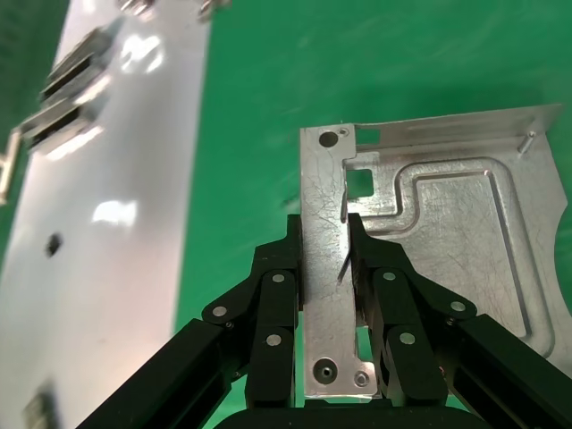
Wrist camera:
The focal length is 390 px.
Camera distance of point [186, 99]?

47.3 centimeters

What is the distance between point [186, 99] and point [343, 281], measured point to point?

39.6 centimeters

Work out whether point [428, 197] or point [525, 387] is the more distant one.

Point [428, 197]

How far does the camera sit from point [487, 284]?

16.1 centimeters

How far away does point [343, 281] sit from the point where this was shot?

14.0 centimeters

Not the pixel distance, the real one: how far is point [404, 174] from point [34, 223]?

55.3 centimeters

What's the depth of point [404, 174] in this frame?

18.8 centimeters

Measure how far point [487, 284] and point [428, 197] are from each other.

4.6 centimeters

